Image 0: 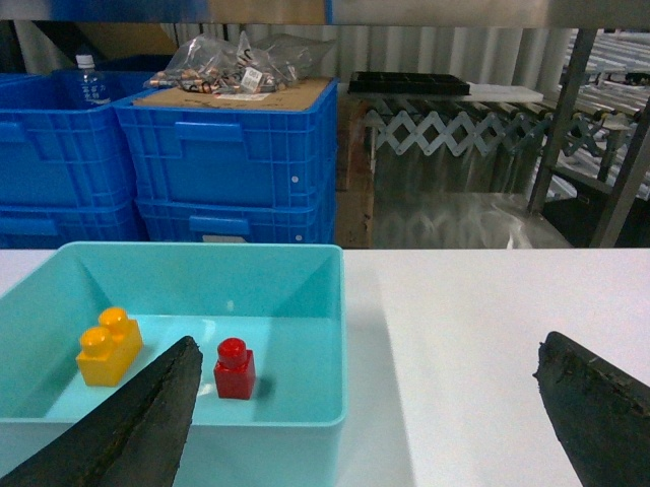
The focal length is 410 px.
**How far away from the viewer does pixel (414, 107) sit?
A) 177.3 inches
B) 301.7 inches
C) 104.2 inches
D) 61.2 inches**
D

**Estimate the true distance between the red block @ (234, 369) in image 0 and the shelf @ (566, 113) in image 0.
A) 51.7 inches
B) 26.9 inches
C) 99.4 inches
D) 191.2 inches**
A

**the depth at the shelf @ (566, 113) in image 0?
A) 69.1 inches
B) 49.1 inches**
B

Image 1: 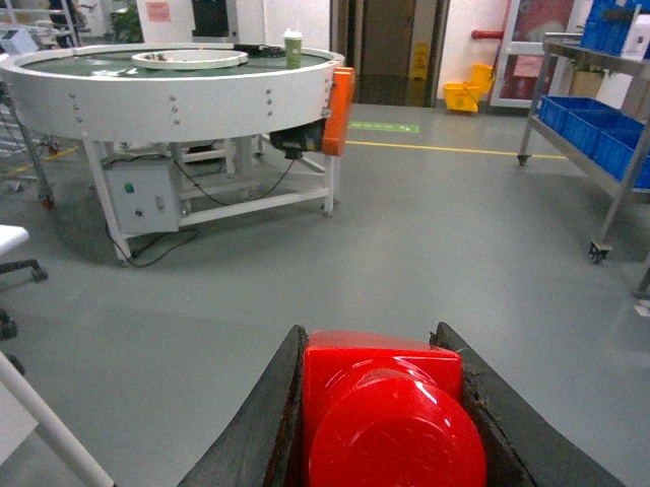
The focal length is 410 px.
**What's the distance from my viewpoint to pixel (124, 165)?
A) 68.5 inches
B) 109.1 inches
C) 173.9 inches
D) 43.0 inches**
A

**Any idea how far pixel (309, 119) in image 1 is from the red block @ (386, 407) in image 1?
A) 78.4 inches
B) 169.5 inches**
A

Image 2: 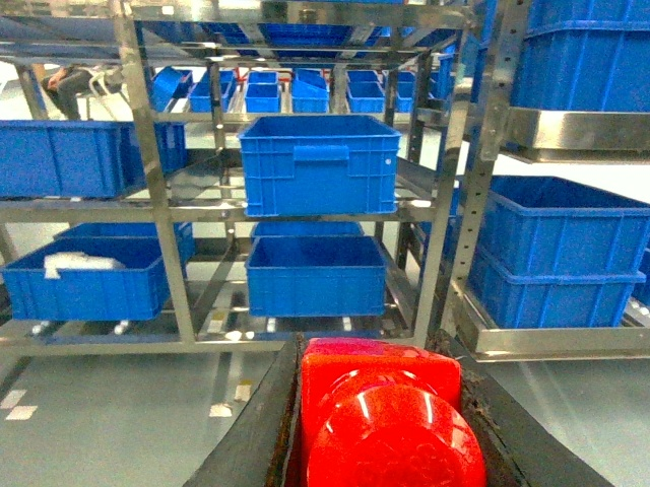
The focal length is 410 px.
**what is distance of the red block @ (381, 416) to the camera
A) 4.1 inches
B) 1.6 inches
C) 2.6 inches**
C

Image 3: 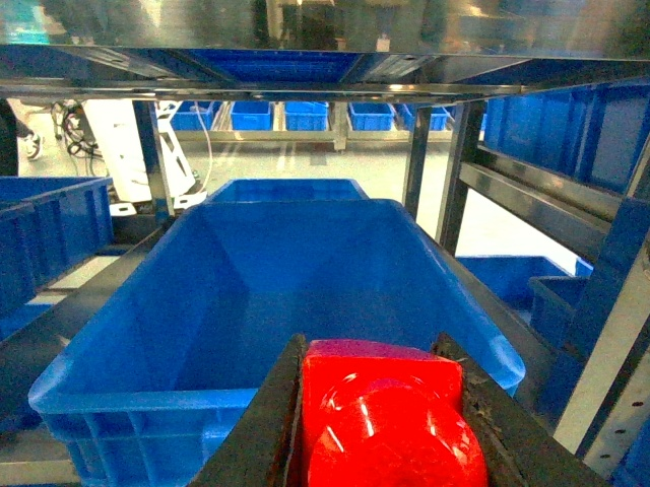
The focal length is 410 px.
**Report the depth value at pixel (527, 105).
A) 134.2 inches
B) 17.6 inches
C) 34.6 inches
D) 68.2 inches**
C

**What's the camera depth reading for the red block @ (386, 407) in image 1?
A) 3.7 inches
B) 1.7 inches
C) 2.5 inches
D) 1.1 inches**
C

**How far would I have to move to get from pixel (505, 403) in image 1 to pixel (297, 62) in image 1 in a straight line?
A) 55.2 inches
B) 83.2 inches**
B

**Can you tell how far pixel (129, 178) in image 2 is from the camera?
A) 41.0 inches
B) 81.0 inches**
A

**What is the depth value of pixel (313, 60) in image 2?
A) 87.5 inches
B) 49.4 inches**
B

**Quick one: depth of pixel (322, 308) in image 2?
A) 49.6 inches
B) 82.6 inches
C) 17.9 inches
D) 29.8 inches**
A

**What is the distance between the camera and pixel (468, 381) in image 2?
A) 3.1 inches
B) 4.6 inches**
A

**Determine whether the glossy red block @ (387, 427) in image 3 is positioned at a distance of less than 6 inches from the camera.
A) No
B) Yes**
B

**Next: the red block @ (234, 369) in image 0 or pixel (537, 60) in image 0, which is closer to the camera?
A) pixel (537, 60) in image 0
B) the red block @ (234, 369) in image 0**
B

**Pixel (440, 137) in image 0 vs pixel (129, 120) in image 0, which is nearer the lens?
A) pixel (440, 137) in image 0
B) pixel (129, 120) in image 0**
B

